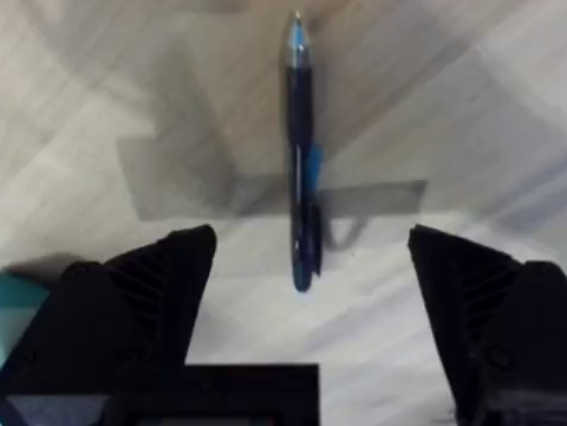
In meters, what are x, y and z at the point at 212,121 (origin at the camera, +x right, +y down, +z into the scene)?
(-0.031, -0.040, 0.190)

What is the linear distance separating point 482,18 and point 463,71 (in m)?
0.02

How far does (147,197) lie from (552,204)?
0.690 feet

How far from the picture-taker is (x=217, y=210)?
0.22m

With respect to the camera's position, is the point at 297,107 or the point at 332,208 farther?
the point at 332,208

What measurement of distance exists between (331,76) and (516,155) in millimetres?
102

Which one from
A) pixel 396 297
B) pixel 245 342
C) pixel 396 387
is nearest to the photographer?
pixel 396 297

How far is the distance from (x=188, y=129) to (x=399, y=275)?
14.6cm

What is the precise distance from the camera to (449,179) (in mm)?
212

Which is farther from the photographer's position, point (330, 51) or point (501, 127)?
point (501, 127)

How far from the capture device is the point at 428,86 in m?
0.18

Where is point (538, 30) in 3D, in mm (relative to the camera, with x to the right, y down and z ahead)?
(104, -74, 169)

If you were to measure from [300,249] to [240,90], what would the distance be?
0.09 m

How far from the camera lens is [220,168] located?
0.20 meters

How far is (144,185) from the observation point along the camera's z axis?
209 millimetres

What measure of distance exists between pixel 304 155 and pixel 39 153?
4.59 inches

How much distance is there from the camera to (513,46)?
0.17 metres

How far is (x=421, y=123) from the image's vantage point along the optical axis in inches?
7.59

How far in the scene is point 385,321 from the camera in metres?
0.28

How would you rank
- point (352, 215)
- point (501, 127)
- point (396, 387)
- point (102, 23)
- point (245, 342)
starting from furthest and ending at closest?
point (396, 387) > point (245, 342) > point (352, 215) > point (501, 127) > point (102, 23)

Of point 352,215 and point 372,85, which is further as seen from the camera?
point 352,215

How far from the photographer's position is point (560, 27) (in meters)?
0.17

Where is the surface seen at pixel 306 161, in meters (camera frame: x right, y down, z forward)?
(0.011, -0.023, 0.196)
